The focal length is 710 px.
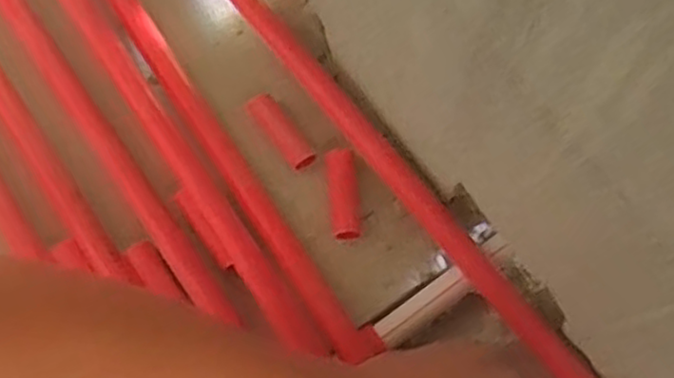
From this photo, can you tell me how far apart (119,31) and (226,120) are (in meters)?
0.10

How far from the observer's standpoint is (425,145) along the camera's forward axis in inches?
17.94

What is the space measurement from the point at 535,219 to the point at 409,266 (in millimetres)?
127

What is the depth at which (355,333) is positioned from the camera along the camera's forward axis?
0.47m

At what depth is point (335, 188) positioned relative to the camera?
1.591 feet

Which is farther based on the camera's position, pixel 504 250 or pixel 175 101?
pixel 175 101

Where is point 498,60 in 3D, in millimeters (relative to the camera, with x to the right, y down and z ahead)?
(70, -56, 309)

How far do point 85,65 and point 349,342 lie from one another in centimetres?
28.0

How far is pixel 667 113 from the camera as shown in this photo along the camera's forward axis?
0.760 feet

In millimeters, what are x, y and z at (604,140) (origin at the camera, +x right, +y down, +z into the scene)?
(104, -19, 275)

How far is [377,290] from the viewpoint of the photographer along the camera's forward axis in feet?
1.59

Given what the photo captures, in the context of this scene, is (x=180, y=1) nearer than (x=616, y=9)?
No

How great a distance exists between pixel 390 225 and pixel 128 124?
199 mm

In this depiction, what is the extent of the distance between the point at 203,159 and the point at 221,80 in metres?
0.07

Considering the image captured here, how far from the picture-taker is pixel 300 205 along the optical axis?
0.50m

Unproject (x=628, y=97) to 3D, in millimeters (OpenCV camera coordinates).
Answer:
(101, -32, 245)

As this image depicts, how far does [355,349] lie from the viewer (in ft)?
1.51

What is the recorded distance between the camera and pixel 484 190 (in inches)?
16.69

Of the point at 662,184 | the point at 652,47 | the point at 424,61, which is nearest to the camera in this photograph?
the point at 652,47

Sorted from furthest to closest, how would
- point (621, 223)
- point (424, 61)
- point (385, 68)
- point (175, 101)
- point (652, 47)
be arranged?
point (175, 101) > point (385, 68) > point (424, 61) > point (621, 223) > point (652, 47)

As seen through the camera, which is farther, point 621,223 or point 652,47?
point 621,223

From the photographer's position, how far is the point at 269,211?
50.6 centimetres

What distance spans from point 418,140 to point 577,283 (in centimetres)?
13.6
